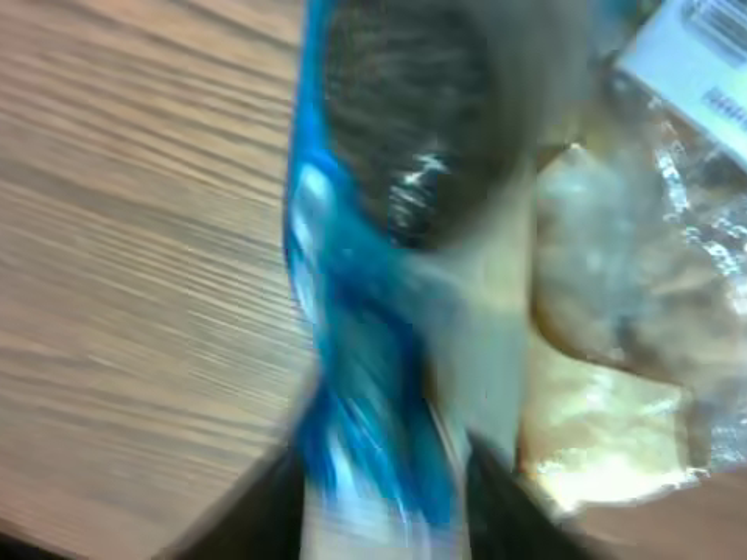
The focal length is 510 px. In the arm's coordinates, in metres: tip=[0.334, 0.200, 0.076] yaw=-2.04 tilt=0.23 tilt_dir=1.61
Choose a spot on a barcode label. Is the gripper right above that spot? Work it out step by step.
Barcode label: pixel (739, 24)
Spot straight below the gripper: (434, 256)
Gap right in the picture ≈ 0.051 m
Gap up in the picture ≈ 0.073 m
Picture right, in the arm's axes = (cos(yaw), sin(yaw)) = (cos(-2.04), sin(-2.04)) = (-0.452, -0.892)
Picture up, in the arm's axes = (-sin(yaw), cos(yaw)) = (0.892, -0.452)
Move = gap right * picture right + gap up * picture up = 0.051 * (-0.452, -0.892) + 0.073 * (0.892, -0.452) = (0.042, -0.078) m
Target = tip + move = (0.334, 0.200) + (0.042, -0.078) = (0.376, 0.122) m
Length of the move = sqrt(0.042^2 + (-0.078)^2) = 0.089 m
Lined up (within 0.02 m)? 0.089 >= 0.02, so no
